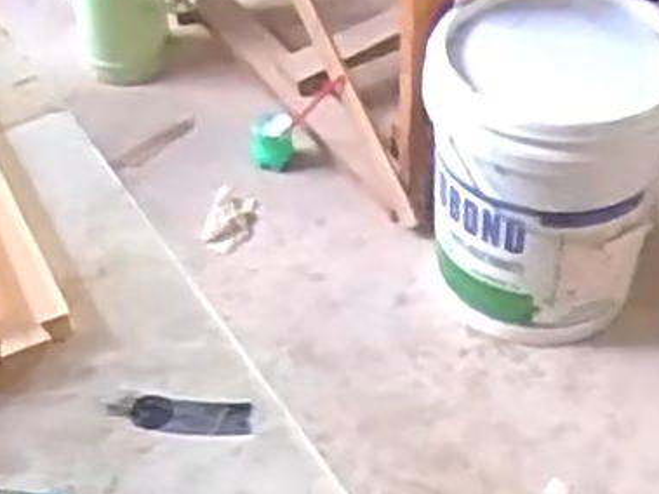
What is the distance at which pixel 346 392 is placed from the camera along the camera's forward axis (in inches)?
60.86

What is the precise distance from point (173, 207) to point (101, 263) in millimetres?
1230

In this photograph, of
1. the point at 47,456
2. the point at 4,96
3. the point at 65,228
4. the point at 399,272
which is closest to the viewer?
the point at 47,456

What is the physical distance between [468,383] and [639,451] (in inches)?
8.86

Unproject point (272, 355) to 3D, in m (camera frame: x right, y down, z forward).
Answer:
(-0.074, 0.140, 1.581)

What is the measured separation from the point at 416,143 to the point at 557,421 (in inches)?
15.45

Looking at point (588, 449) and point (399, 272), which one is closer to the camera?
point (588, 449)

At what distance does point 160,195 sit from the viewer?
71.40 inches

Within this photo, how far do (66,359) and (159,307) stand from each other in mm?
49

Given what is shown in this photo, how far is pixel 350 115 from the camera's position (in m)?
1.758

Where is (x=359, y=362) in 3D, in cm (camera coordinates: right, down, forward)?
(3.8, 14.8, 157.1)

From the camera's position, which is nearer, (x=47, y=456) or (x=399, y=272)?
(x=47, y=456)

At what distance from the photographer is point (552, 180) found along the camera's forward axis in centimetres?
138.1

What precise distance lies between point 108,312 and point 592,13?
1058 mm

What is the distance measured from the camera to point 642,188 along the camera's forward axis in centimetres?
140.0

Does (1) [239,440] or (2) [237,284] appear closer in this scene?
(1) [239,440]

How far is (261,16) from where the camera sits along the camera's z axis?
202.3 cm

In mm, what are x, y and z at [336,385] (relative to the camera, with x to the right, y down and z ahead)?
(9, 176, 1554)

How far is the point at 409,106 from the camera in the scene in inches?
61.36

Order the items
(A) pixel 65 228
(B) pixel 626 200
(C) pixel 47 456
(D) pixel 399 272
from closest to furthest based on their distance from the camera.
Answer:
1. (C) pixel 47 456
2. (A) pixel 65 228
3. (B) pixel 626 200
4. (D) pixel 399 272

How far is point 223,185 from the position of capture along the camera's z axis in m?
1.812

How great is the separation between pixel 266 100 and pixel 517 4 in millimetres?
513

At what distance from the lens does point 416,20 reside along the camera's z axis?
60.87 inches
